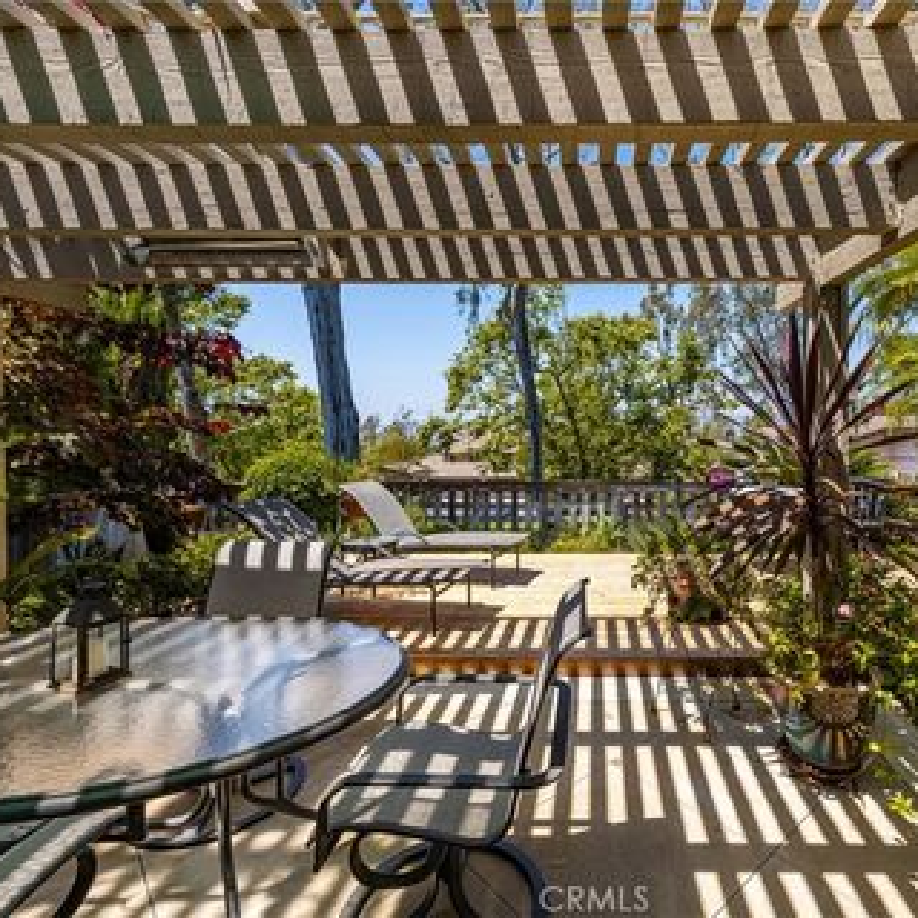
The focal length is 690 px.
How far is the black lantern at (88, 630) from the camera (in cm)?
191.2
